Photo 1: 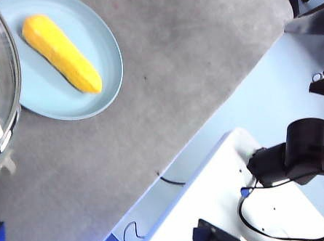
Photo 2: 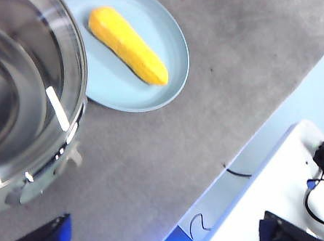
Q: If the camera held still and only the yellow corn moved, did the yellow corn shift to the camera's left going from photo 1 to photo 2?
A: no
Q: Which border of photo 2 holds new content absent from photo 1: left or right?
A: left
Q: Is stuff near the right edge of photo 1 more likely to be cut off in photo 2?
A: yes
